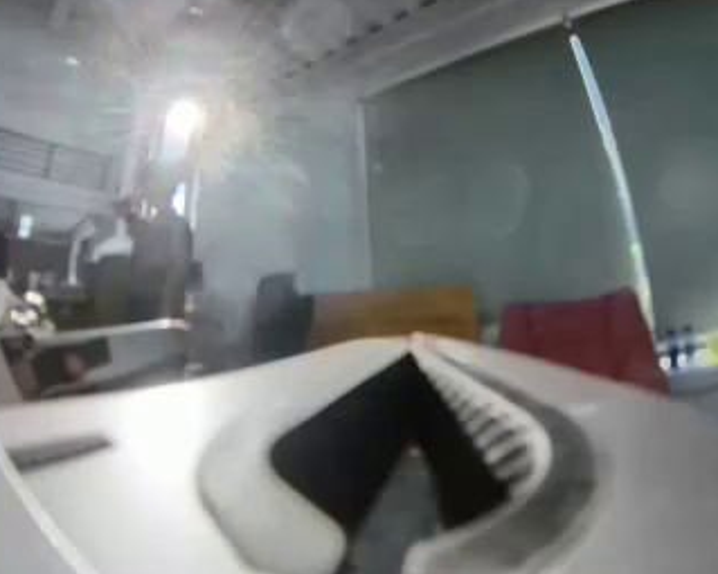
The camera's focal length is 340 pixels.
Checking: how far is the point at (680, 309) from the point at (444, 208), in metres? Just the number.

1.504

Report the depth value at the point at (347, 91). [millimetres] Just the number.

2445

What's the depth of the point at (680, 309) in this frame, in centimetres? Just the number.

133.0

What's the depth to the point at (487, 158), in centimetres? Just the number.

190.6

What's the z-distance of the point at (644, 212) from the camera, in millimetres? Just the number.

1385

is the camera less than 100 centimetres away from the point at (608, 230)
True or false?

false

